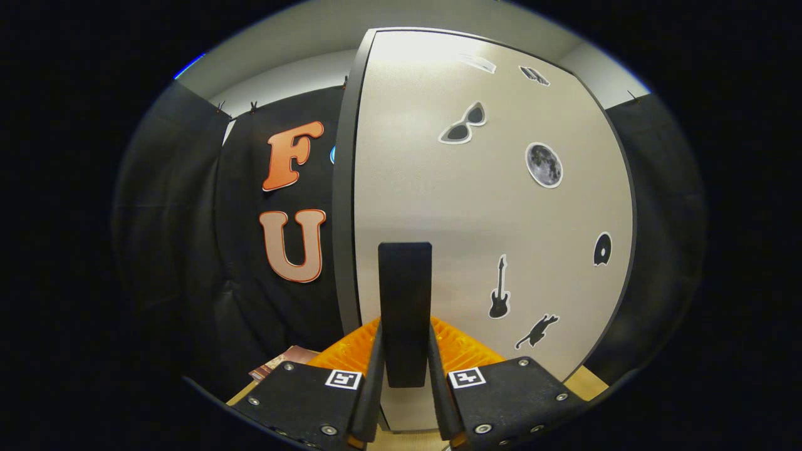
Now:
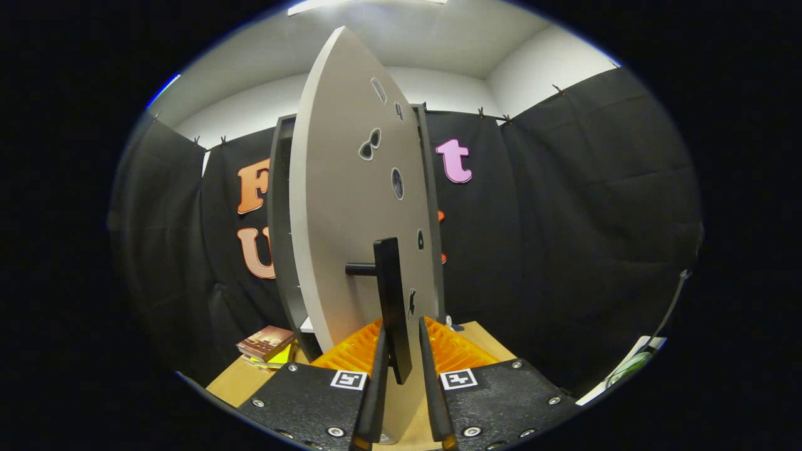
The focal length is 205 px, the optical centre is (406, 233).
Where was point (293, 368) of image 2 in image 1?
on the gripper
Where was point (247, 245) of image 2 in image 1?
[272, 234]
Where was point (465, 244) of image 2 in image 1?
hidden
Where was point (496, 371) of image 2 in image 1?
on the gripper
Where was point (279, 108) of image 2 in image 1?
[324, 76]
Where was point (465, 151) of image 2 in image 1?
hidden
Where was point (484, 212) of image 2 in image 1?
hidden
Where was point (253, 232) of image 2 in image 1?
[281, 217]
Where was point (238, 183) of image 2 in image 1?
[267, 152]
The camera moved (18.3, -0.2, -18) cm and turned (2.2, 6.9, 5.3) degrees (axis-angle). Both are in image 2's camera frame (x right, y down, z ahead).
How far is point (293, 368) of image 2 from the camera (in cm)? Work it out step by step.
In image 1: it moves with the camera, so can't triangulate
Depth by eye ≈ 6.3 cm
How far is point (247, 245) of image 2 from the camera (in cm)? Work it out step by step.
In image 1: (272, 234)
Lens distortion: too large to triangulate
Depth by eye ≈ 81.0 cm
